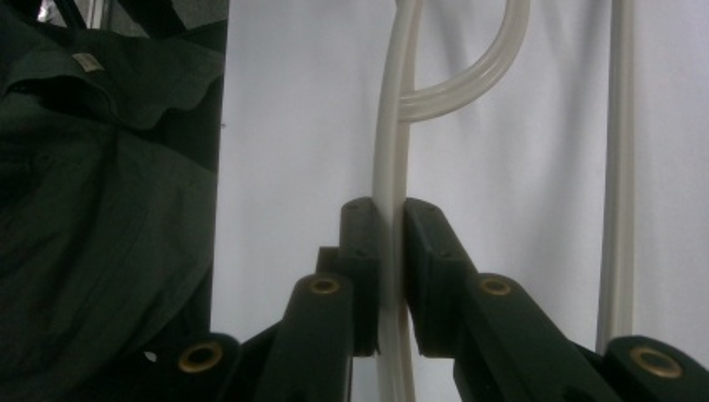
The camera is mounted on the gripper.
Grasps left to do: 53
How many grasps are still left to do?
There are 53 grasps left to do.
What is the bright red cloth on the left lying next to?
The cloth is dark green, not red.
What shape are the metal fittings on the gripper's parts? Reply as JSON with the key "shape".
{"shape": "round"}
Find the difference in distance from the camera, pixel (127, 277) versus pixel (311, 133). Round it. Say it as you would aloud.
ten centimetres
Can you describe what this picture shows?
A black gripper has its jaws around a pale, translucent tube over a white surface, with dark cloth at the left.
